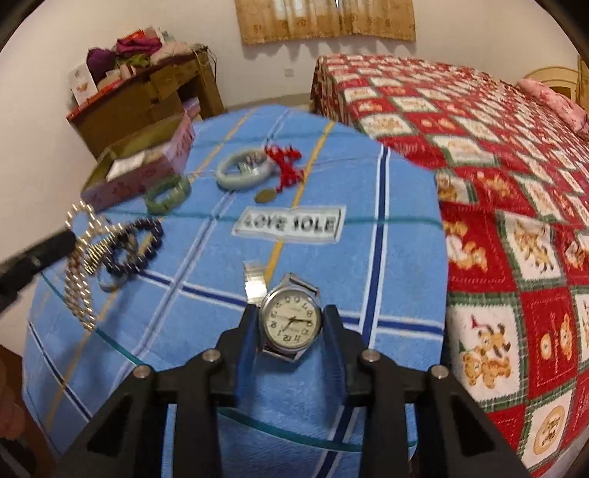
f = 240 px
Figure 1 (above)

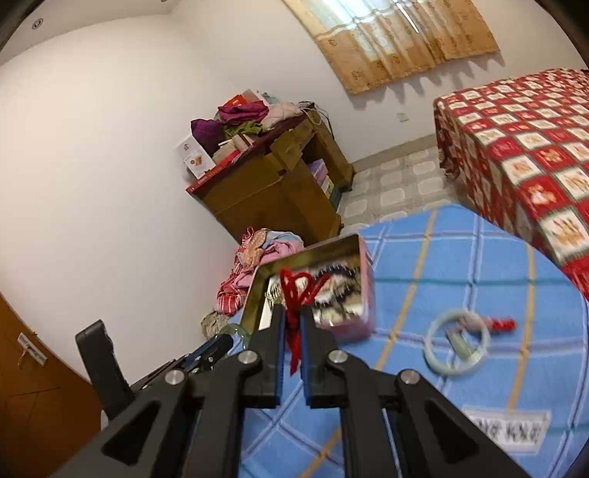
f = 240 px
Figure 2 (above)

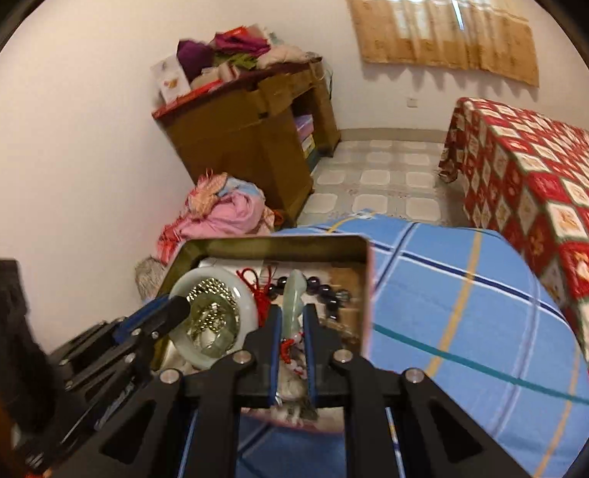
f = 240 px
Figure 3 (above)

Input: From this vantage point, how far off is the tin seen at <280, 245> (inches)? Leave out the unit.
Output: 8.9
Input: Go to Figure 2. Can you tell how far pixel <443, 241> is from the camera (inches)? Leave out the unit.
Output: 11.0
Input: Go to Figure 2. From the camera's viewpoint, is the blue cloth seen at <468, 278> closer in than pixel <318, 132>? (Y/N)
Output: Y
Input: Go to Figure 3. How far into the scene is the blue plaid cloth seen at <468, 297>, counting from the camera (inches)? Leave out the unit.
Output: 6.3
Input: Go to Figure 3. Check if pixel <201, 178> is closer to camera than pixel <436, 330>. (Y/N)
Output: N
